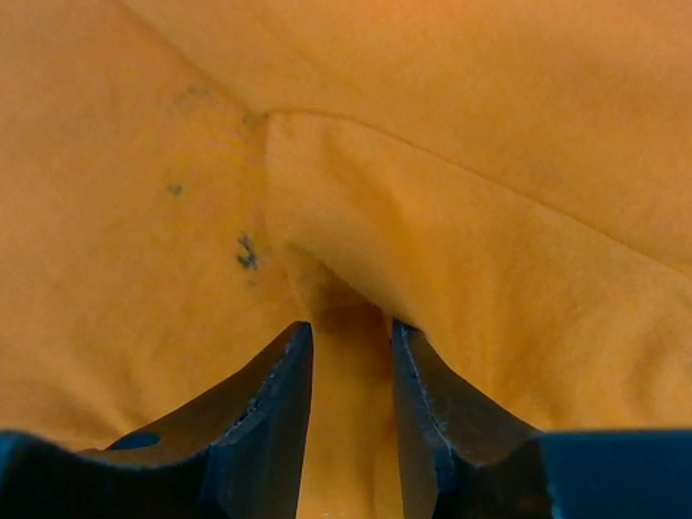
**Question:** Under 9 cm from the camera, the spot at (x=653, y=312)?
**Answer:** no

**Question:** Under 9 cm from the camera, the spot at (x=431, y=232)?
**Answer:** no

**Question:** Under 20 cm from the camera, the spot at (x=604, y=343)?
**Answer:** yes

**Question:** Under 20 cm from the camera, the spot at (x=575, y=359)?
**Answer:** yes

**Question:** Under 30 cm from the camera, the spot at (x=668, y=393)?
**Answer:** yes

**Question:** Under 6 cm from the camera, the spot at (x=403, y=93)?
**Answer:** no

